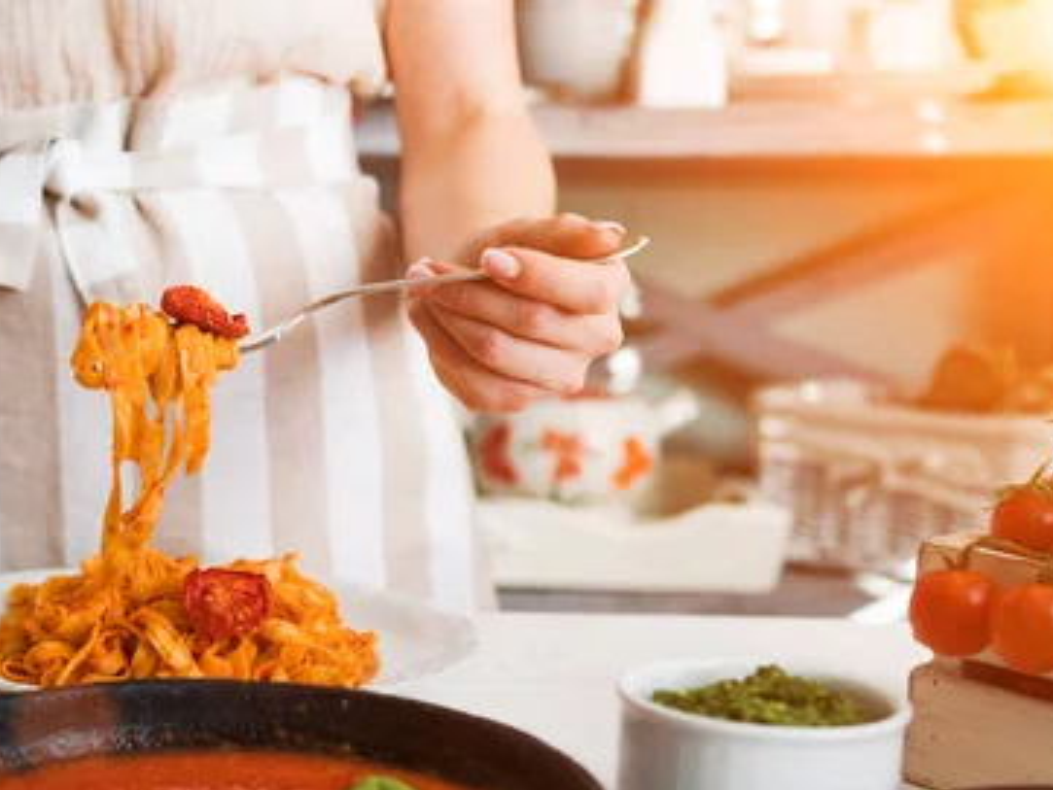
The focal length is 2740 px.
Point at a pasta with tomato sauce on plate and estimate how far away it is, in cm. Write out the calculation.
Position in the image: (156, 584)
Edges: (138, 304), (185, 674)
Size in the image = sqrt((185 - 138)^2 + (674 - 304)^2) = 373 px
True size: about 16.3 cm
Depth = focal length * true size / size in the image = 2740 * 16.3 / 373 = 119.7 cm
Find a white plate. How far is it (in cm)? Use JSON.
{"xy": [363, 610], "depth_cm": 126.9}
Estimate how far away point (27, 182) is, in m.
1.399
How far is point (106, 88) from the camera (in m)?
1.429
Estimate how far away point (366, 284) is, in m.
1.430
